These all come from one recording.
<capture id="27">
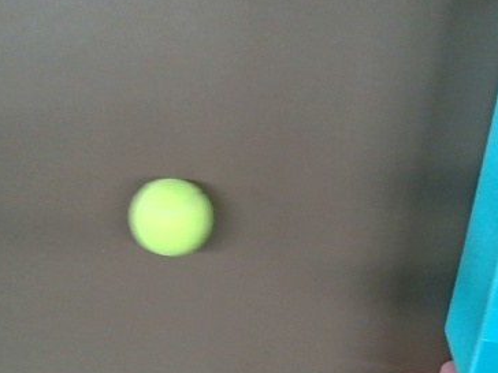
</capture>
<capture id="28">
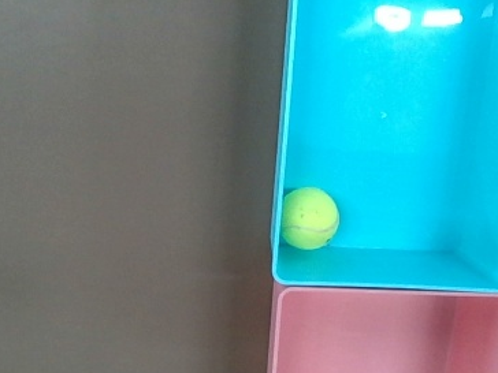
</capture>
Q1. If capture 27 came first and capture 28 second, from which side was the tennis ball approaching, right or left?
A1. left

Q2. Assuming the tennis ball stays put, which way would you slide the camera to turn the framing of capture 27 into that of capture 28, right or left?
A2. left

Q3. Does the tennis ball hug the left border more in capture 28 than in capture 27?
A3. no

